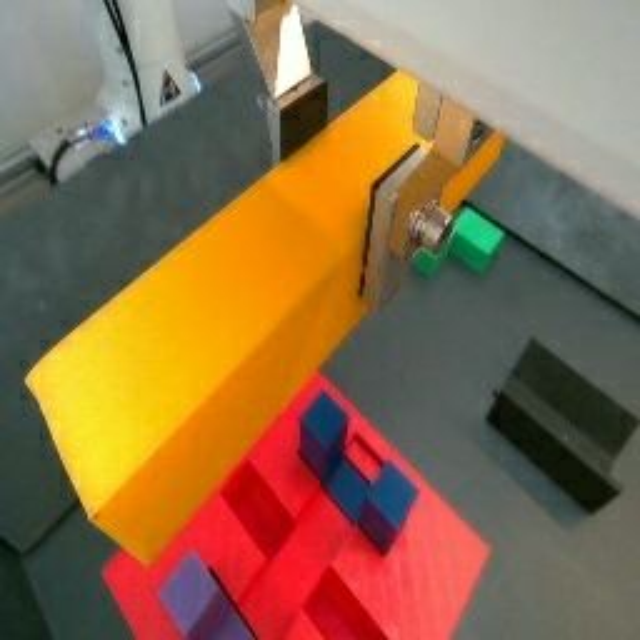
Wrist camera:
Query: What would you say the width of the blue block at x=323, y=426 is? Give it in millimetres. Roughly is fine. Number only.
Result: 36
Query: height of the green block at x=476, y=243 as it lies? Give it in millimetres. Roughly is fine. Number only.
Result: 30
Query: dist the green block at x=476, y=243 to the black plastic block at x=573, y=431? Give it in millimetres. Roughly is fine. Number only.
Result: 210
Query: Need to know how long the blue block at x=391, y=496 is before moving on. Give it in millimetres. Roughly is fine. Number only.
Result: 53
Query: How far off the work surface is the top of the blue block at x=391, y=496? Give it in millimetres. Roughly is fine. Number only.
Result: 109
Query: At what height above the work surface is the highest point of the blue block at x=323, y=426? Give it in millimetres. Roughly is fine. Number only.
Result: 107
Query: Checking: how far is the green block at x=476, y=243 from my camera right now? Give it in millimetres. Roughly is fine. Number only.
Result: 530
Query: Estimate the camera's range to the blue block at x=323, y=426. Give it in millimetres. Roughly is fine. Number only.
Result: 321
